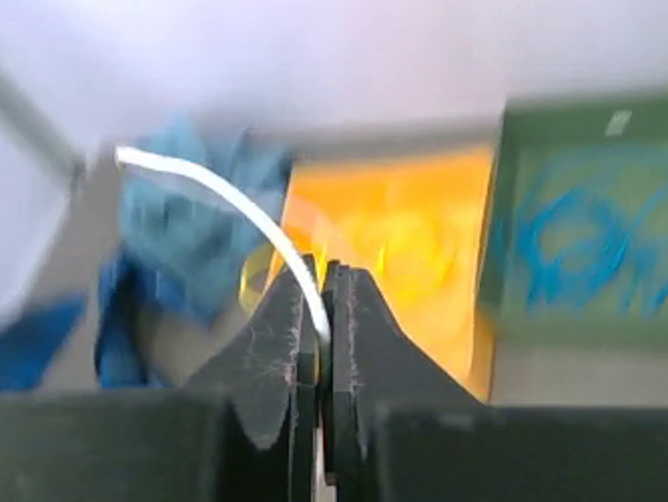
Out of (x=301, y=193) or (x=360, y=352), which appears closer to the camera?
(x=360, y=352)

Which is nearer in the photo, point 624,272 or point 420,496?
point 420,496

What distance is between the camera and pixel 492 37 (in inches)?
25.52

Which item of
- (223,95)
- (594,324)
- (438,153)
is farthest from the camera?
(223,95)

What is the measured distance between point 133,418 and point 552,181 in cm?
66.6

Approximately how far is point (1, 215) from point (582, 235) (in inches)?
25.64

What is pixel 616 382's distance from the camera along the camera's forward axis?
0.55 m

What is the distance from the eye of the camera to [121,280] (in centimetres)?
69.2

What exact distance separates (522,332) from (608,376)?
67 mm

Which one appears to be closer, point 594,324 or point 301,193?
point 594,324

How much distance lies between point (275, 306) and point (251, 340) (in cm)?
1.5

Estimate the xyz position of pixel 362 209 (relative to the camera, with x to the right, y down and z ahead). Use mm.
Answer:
(26, -38, 718)

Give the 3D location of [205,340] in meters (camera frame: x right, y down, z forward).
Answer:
(-0.116, 0.080, 0.723)

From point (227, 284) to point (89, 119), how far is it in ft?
1.03

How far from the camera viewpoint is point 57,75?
0.85m

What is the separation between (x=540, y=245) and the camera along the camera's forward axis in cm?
63.2

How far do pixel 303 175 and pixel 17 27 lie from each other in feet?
1.17

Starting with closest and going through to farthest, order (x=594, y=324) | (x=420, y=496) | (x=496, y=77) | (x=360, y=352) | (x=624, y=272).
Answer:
1. (x=420, y=496)
2. (x=360, y=352)
3. (x=594, y=324)
4. (x=624, y=272)
5. (x=496, y=77)

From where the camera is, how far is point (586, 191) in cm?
64.6

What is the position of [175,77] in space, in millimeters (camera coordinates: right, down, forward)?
(-163, -179, 801)

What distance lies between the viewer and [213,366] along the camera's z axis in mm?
96

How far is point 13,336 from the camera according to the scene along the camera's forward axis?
2.607 ft

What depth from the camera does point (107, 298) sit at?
68.6 cm
